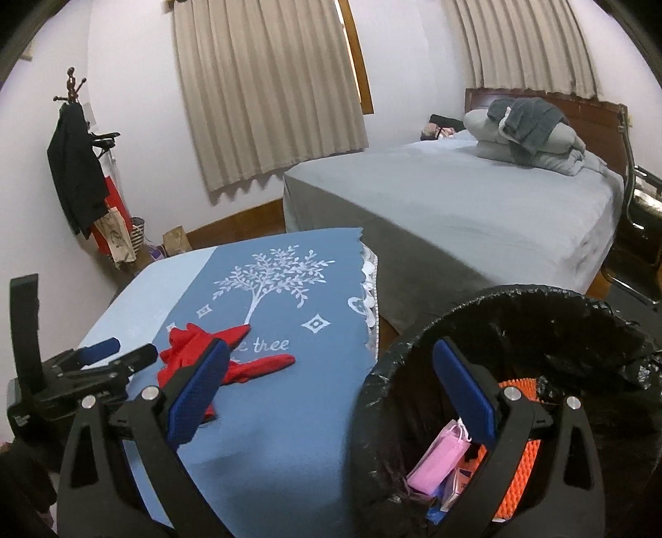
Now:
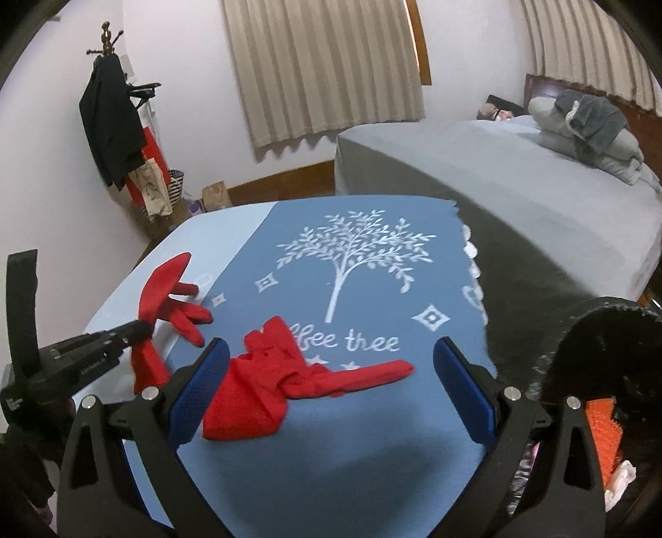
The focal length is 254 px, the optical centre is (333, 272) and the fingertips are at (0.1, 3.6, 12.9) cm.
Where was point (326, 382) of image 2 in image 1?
[234, 371]
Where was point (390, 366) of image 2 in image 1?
[277, 357]
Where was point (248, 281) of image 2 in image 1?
[192, 311]
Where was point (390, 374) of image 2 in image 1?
[276, 363]
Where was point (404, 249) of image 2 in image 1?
[307, 275]
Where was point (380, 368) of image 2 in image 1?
[270, 359]
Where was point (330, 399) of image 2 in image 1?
[238, 385]
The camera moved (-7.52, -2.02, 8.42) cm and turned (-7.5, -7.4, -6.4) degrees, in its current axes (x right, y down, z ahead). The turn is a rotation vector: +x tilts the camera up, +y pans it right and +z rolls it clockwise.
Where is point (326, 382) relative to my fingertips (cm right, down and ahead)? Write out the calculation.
Match in image 1: (234, 371)
Lens distortion: too large to triangulate
Estimated depth ≈ 17.1 cm
Right of the camera ≈ -0.5 cm
Down from the camera ≈ 7.9 cm
Offset = (right, down, depth) - fingertips = (-0.5, 7.9, 17.1) - (0.1, 3.6, 12.9) = (-0.6, 4.3, 4.2) cm
Between the fingers? no
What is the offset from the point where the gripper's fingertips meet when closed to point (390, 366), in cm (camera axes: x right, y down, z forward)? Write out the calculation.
Match in image 1: (277, 357)
Lens distortion: too large to triangulate
Estimated depth ≈ 17.4 cm
Right of the camera ≈ 4.2 cm
Down from the camera ≈ 6.9 cm
Offset = (right, down, depth) - fingertips = (4.2, 6.9, 17.4) - (0.1, 3.6, 12.9) = (4.1, 3.3, 4.5) cm
Between the fingers? no
